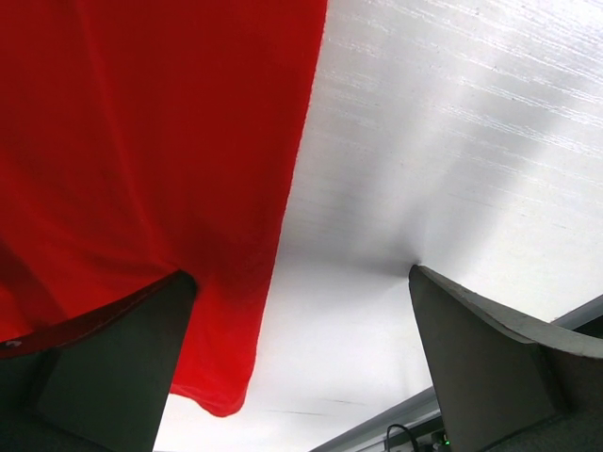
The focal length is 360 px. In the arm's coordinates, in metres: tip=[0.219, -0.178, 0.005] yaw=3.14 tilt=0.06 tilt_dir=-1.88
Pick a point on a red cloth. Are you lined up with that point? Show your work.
Red cloth: pixel (141, 141)
Spot straight below the gripper: (291, 269)
Gap right in the picture ≈ -0.037 m
Gap up in the picture ≈ 0.069 m
Picture right, in the arm's axes = (cos(yaw), sin(yaw)) = (cos(3.14), sin(3.14)) = (-1.000, 0.002)
Picture up, in the arm's axes = (-sin(yaw), cos(yaw)) = (-0.002, -1.000)
Move = gap right × picture right + gap up × picture up = -0.037 × (-1.000, 0.002) + 0.069 × (-0.002, -1.000) = (0.037, -0.069) m
Goal = tip + move = (0.219, -0.178) + (0.037, -0.069) = (0.256, -0.247) m
Distance to move = √(0.037² + (-0.069)²) = 0.078 m
Lined up (within 0.02 m)? 0.078 ≥ 0.02, so no
